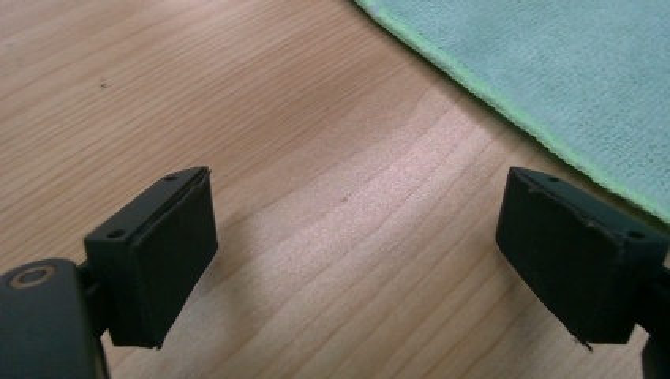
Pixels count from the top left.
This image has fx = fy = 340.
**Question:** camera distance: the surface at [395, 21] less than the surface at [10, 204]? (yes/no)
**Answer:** no

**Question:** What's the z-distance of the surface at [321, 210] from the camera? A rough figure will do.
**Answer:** It's roughly 110mm from the lens.

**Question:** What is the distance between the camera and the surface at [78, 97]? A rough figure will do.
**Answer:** 131mm.

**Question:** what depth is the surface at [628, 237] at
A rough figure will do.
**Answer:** Somewhere near 61mm.

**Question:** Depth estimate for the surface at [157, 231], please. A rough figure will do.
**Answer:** About 67mm.

